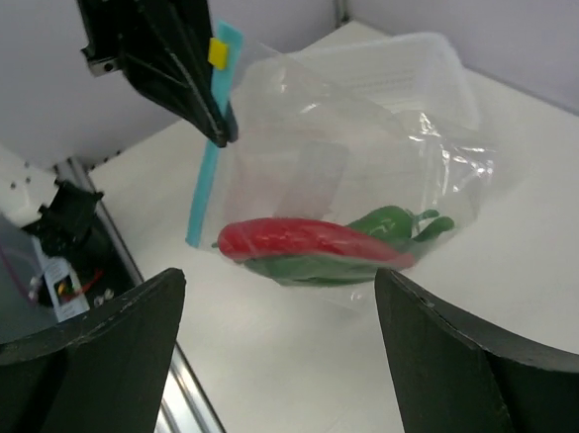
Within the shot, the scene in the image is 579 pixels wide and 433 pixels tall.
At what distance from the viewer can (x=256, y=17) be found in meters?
0.86

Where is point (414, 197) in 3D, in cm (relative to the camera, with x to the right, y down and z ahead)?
(18.6, -2.9, 57.8)

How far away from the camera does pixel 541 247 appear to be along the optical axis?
0.50 metres

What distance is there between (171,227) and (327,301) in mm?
290

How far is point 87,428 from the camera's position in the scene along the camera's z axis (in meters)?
0.08

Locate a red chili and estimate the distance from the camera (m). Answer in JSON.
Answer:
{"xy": [297, 238], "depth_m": 0.273}

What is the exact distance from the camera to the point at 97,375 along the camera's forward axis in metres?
0.08

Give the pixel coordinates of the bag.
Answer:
(347,139)

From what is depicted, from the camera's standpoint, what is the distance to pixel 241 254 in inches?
11.80

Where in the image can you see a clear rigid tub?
[408,66]

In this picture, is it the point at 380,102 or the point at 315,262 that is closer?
the point at 315,262

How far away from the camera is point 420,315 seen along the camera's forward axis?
4.00 inches

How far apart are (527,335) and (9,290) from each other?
2.456 ft

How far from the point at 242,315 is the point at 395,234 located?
0.30 m

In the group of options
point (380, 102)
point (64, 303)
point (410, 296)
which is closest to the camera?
point (410, 296)

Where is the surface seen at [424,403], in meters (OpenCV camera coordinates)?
(0.034, 0.047, 0.096)

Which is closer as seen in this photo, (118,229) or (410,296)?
(410,296)

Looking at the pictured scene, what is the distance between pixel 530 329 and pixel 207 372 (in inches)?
15.25

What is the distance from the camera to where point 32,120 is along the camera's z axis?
72.2 centimetres

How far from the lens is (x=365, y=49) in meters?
0.68
